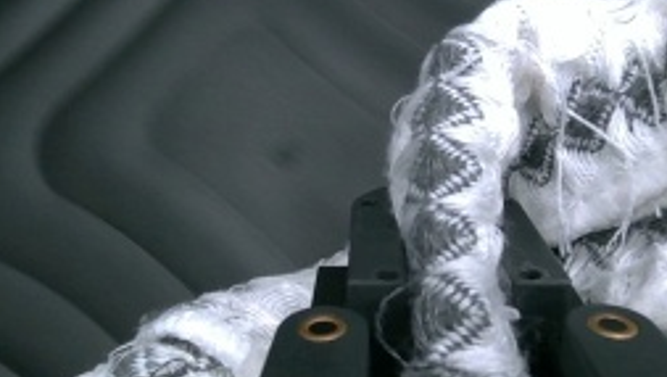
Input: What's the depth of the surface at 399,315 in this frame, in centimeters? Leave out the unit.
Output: 7.8
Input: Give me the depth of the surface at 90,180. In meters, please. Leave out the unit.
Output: 0.271
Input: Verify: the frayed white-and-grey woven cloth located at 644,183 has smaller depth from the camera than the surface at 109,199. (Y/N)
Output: Y
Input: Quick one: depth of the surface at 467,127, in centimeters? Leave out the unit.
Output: 8.3
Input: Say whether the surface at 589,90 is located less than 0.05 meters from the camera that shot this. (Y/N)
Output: N
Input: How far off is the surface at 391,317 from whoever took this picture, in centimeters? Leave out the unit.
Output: 7.8
